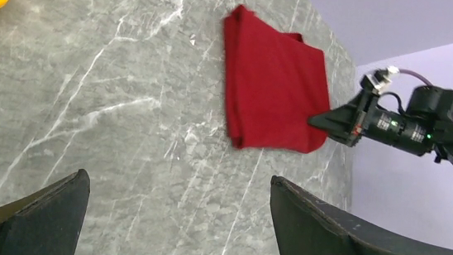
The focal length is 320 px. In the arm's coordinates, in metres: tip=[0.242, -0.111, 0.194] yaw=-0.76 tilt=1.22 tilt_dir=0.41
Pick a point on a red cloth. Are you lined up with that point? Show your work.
Red cloth: at (276, 76)
Spot straight below the gripper: (28, 185)
Error right in the image ≈ 0.366 m
Error up in the image ≈ 0.190 m
Image right, in the arm's axes = (cos(yaw), sin(yaw)) = (cos(-0.76), sin(-0.76)) = (0.725, -0.689)
Image up, in the arm's axes = (-sin(yaw), cos(yaw)) = (0.689, 0.725)
Move = error right · image right + error up · image up = 0.366 · (0.725, -0.689) + 0.190 · (0.689, 0.725) = (0.396, -0.114) m
New position = tip + move = (0.242, -0.111) + (0.396, -0.114) = (0.638, -0.225) m
Distance to move = √(0.396² + (-0.114)²) = 0.412 m
Lined up (within 0.02 m)? 0.412 ≥ 0.02, so no
